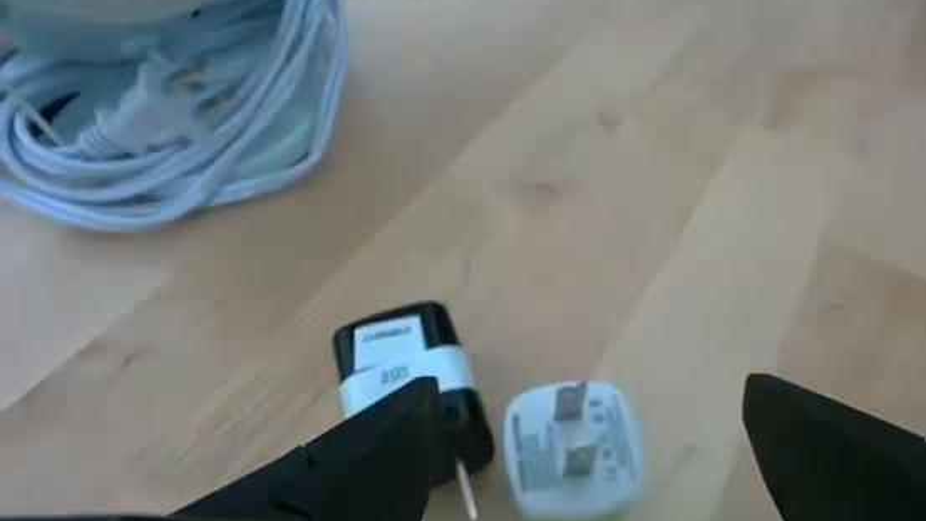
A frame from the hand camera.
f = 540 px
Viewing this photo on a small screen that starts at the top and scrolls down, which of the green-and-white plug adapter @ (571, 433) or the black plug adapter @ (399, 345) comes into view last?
The green-and-white plug adapter.
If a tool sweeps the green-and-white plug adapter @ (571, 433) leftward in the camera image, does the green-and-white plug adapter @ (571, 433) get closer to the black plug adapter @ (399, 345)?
Yes.
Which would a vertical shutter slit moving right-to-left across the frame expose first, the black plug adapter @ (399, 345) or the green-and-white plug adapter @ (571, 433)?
The green-and-white plug adapter.
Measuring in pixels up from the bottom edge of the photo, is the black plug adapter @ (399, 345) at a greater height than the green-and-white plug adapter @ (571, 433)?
Yes.
